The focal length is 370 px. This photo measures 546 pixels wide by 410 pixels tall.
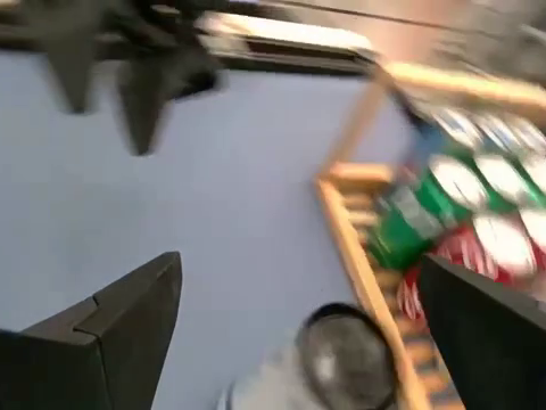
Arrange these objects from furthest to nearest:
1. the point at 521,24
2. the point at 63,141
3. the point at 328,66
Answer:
the point at 521,24, the point at 328,66, the point at 63,141

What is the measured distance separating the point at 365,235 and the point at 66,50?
32.3 cm

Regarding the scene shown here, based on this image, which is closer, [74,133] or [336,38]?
[74,133]

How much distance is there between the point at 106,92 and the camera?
0.456m

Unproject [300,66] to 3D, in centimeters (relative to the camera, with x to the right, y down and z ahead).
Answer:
(4.8, -23.8, 63.8)

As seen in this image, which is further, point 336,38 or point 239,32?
point 336,38

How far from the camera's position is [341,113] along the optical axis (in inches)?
24.17

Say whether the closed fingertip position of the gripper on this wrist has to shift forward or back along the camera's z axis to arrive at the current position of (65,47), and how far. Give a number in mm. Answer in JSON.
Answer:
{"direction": "forward", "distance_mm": 52}

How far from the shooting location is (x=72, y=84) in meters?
0.160

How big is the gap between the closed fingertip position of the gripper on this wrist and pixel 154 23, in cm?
19.2

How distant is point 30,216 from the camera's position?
0.321m

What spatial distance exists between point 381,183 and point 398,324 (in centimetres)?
17.9

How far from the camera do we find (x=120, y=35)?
0.221 meters

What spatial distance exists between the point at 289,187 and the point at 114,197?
0.200 meters

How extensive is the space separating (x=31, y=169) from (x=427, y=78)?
0.391 meters

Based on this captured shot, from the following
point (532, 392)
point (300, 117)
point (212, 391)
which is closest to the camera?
point (532, 392)

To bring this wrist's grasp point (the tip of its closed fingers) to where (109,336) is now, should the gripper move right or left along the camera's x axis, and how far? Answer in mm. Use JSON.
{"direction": "left", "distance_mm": 39}

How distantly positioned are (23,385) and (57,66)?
156 millimetres

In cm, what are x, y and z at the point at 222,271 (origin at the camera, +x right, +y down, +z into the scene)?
(-4.8, 6.3, 34.9)

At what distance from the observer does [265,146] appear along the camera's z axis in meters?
0.490

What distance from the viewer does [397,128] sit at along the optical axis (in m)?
0.640

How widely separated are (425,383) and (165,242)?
0.897 ft

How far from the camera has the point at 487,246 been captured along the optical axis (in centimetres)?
29.9

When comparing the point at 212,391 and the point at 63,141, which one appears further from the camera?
the point at 63,141

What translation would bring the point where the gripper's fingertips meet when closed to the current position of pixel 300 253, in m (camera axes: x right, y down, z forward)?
(0.020, 0.032, 0.285)

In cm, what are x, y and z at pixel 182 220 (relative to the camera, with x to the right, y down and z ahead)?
(-9.1, 1.6, 37.1)

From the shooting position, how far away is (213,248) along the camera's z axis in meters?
0.362
